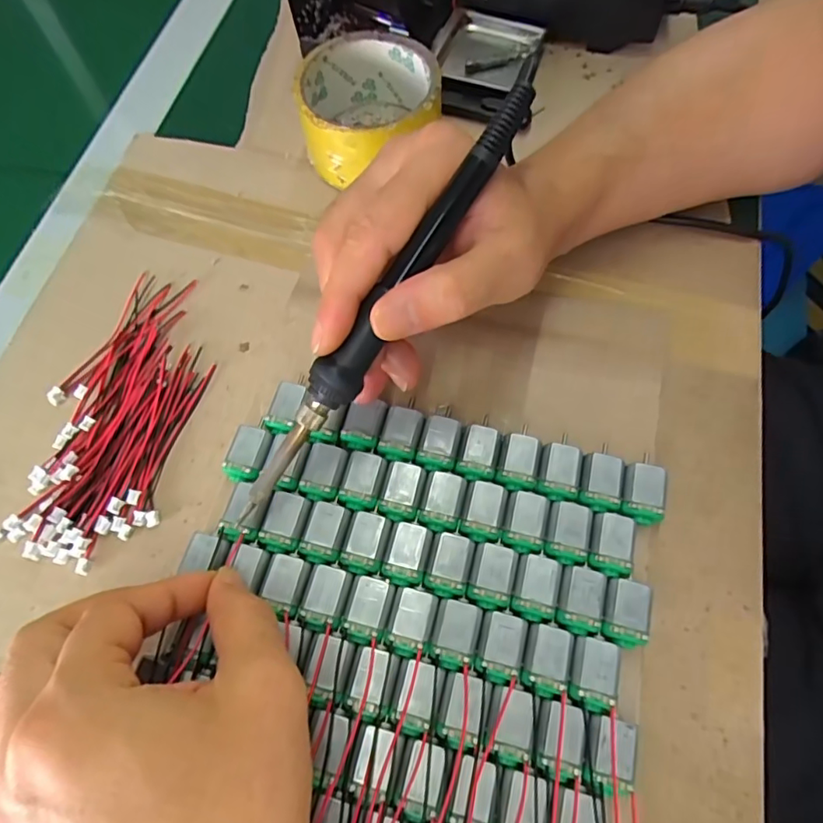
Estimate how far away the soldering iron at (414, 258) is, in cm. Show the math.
Edges: (535, 91), (243, 510)
Physical size across the line of sight ≈ 20.7 cm
Size in the image = √((535 - 243)² + (510 - 91)²) = 511 px
Focal length ≈ 540 px
Depth = focal length · physical size / size in the image = 540 · 20.7 / 511 = 21.9 cm
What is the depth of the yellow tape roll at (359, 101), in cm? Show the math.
Edges: (343, 34), (343, 189)
Physical size across the line of sight ≈ 9.5 cm
Size in the image = 189 - 34 = 155 px
Depth = focal length · physical size / size in the image = 540 · 9.5 / 155 = 33.1 cm
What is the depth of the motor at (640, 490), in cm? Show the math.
Edges: (644, 462), (645, 525)
Physical size across the line of sight ≈ 2.9 cm
Size in the image = √((645 - 644)² + (525 - 462)²) = 63 px
Depth = focal length · physical size / size in the image = 540 · 2.9 / 63 = 24.9 cm
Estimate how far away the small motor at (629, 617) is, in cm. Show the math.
Edges: (627, 578), (627, 648)
Physical size across the line of sight ≈ 3.0 cm
Size in the image = 648 - 578 = 70 px
Depth = focal length · physical size / size in the image = 540 · 3.0 / 70 = 23.1 cm
